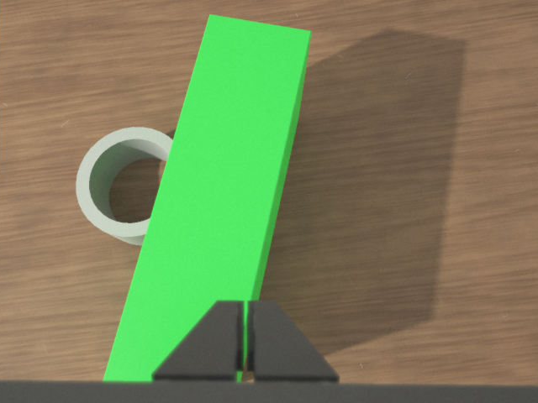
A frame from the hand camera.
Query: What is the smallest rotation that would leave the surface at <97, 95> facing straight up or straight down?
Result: 0°
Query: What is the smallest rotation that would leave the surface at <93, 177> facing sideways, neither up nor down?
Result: 1°
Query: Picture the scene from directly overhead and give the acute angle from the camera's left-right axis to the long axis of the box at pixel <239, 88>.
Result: 78°
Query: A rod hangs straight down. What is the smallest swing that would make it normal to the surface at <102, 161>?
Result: 90°
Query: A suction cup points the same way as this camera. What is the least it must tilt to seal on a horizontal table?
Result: 15°
